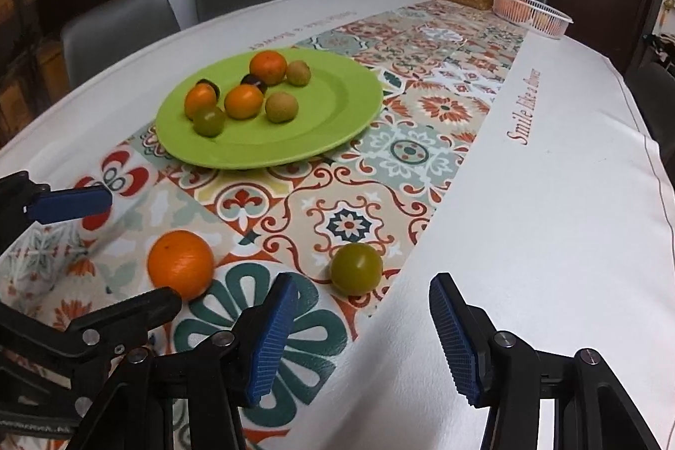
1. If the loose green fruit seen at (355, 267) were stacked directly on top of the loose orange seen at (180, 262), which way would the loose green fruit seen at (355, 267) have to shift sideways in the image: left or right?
left
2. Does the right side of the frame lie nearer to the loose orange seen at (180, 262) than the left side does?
no
